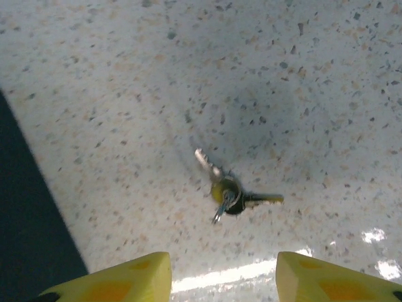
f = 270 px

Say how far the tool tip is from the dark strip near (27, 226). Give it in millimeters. 121
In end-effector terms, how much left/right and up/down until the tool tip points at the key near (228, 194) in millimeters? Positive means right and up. (3, 5)
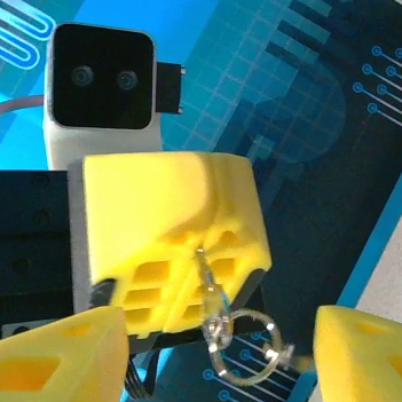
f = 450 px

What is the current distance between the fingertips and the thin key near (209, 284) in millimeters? 25
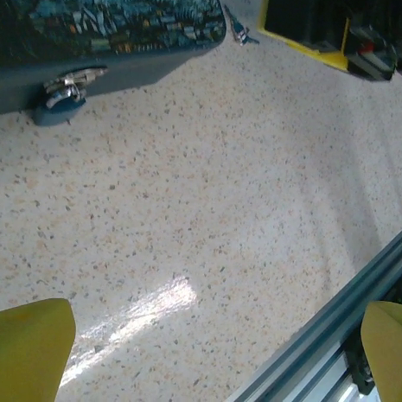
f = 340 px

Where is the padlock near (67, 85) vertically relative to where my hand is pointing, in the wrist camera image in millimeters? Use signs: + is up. 46
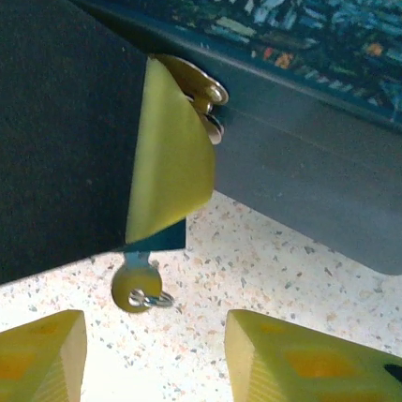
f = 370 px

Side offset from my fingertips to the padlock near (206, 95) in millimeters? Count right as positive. 12
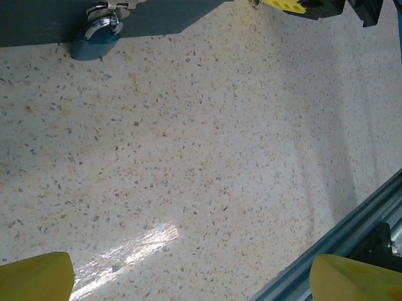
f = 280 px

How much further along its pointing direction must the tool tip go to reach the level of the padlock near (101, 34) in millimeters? 102
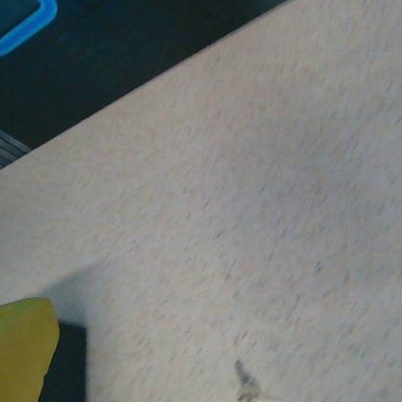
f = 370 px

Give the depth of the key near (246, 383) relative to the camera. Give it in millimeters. 276
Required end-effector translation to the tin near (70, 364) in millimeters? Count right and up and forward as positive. (-160, -248, 171)
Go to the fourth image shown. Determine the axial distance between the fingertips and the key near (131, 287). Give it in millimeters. 8
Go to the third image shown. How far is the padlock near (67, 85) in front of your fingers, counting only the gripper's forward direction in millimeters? 101
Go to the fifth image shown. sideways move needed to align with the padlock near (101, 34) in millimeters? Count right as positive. -51
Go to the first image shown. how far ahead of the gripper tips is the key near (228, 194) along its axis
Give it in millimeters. 39
